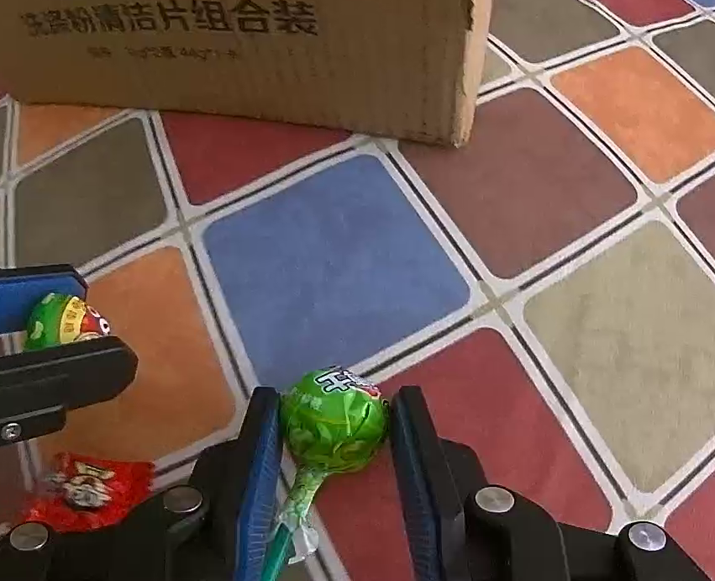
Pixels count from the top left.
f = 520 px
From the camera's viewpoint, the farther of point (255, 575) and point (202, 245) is point (202, 245).
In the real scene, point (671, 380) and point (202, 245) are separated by 15.4 cm, point to point.
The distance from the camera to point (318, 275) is 15.7 cm.
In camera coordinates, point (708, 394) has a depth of 12.7 cm.
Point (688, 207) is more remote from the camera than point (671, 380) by 2.8 cm.
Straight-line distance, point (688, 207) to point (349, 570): 16.2 cm.
